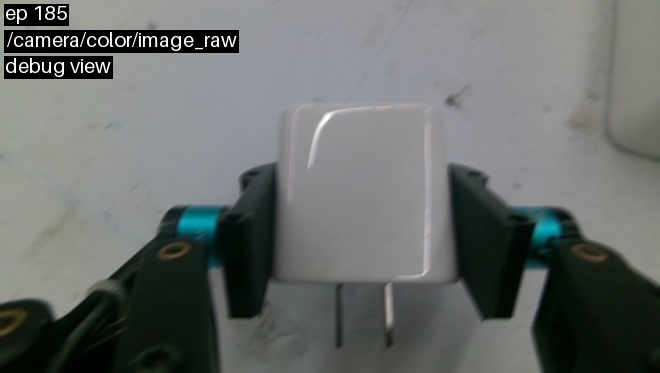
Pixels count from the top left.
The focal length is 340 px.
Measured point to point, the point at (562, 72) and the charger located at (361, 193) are 0.127 m apart.
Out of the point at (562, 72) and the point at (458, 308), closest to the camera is the point at (458, 308).
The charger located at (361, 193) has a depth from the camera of 0.078 m.
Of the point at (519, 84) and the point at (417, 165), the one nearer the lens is the point at (417, 165).
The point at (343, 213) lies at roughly 0.077 m from the camera.
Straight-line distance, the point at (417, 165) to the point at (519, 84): 0.098 m.
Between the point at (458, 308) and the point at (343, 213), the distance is 0.069 m.
